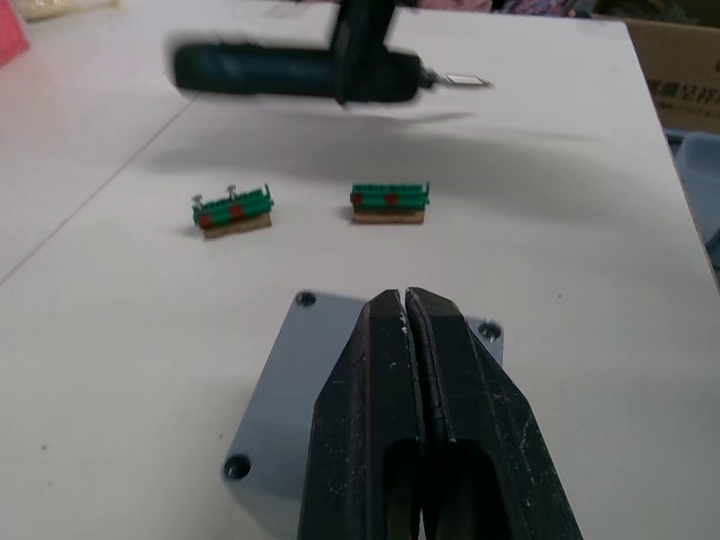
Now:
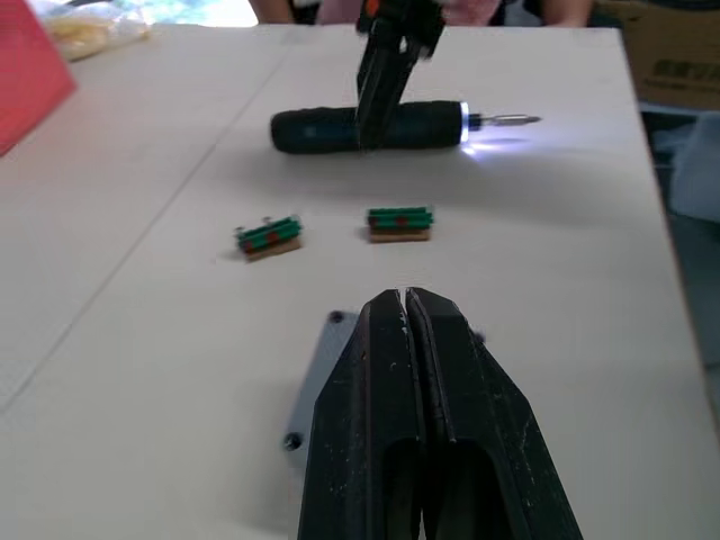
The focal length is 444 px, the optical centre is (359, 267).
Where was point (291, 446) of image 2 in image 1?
[235, 473]
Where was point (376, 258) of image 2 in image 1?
[360, 241]
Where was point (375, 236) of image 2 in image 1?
[358, 216]
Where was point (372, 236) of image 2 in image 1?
[356, 216]
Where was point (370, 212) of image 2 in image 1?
[355, 187]
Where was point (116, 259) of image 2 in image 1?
[45, 230]
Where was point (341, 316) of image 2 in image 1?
[312, 298]
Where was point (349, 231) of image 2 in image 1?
[328, 209]
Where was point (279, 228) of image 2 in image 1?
[246, 202]
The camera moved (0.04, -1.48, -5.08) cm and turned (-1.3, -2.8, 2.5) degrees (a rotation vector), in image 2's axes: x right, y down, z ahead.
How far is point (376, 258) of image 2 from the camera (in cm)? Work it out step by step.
Same point in image 1: (360, 241)
Lens distortion: small
Corrected for the turn = (360, 241) rotated by (1.3, 2.8, -2.5) degrees = (380, 230)
Parallax in y = 230 - 258 = -28 px
Pixels from centre = 230 - 267 = -37 px
Depth = (focal length * move down - pixels from centre * move ahead) / parallax = (444 * (-1.48) - (-37) * (-5.08)) / (-28) = (-657.12 - 187.96) / (-28) = -845.08 / (-28) = 30.2 cm
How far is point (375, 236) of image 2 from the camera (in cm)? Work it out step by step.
Same point in image 1: (358, 216)
Lens distortion: small
Corrected for the turn = (358, 216) rotated by (1.3, 2.8, -2.5) degrees = (377, 205)
Parallax in y = 205 - 236 = -31 px
Pixels from centre = 205 - 267 = -62 px
Depth = (focal length * move down - pixels from centre * move ahead) / parallax = (444 * (-1.48) - (-62) * (-5.08)) / (-31) = (-657.12 - 314.96) / (-31) = -972.08 / (-31) = 31.4 cm
